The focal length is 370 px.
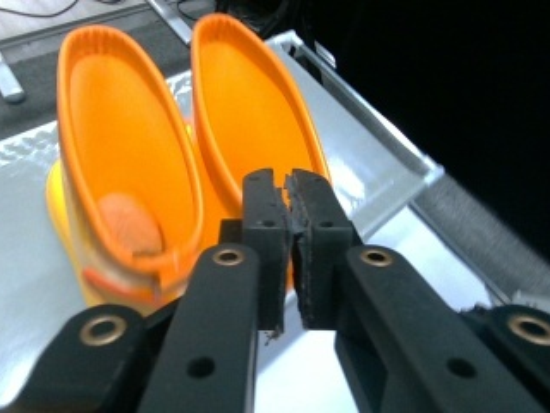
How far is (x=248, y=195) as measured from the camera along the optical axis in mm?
100

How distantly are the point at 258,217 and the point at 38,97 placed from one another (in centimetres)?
164.2

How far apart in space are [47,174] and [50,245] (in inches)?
2.77

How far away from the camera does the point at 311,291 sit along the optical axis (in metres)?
0.087

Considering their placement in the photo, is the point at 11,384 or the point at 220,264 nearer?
the point at 220,264

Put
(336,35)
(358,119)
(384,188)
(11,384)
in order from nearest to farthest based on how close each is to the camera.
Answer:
(11,384), (384,188), (358,119), (336,35)

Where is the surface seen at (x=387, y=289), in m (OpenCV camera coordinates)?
(0.020, 0.015, 0.067)

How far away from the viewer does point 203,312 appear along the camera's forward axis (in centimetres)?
6.0

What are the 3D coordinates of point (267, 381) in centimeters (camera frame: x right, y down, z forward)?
(-1.0, 21.4, 45.6)

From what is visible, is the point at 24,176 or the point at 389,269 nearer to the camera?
the point at 389,269

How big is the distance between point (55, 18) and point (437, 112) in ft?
5.570

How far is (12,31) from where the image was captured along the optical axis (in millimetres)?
1560

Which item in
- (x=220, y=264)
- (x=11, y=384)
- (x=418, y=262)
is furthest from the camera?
(x=418, y=262)

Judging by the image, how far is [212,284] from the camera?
0.067 meters

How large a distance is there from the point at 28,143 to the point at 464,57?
1.138 meters

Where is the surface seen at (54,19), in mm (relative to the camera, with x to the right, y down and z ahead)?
(-1019, -860, 1648)

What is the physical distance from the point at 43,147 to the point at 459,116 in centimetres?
116.8

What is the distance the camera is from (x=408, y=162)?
17.33 inches

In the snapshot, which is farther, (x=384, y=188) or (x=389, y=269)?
(x=384, y=188)

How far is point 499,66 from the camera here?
1.033 m

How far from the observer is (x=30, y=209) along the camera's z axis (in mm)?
303

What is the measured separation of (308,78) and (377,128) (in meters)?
0.109

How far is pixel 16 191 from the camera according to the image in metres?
0.307
